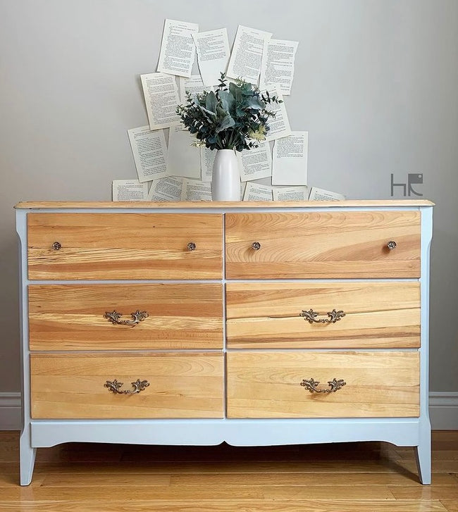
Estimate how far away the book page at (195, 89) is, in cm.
220.7
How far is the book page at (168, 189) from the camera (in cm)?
221.5
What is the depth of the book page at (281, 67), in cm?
220.3
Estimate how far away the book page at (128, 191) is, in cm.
221.1
